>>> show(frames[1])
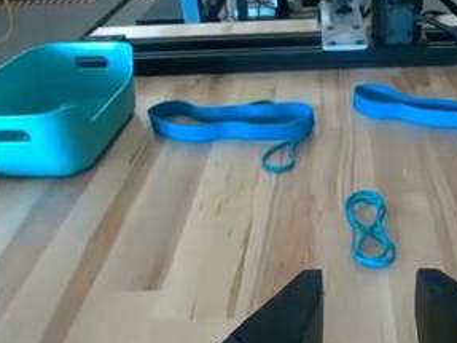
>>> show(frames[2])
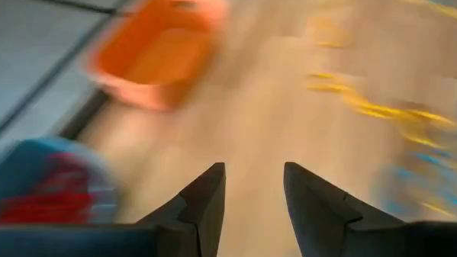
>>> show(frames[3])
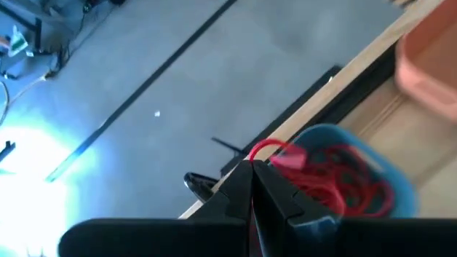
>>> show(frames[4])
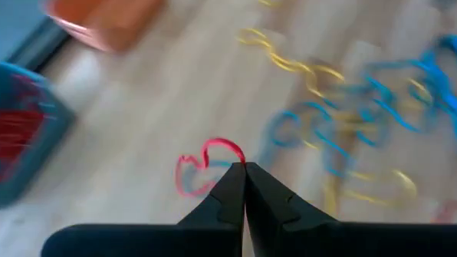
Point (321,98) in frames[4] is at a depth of 296 mm.
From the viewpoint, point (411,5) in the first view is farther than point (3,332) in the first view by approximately 220 mm.
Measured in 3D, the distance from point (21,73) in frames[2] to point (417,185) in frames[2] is 2123 mm.
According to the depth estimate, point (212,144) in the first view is 454 mm from the camera.
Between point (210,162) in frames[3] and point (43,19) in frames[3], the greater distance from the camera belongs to point (43,19) in frames[3].
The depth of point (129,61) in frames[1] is 504 mm.
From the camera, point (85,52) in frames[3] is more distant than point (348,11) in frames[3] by 948 mm.
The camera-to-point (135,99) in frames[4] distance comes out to 312 mm.
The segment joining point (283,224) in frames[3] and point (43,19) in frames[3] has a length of 3121 mm.
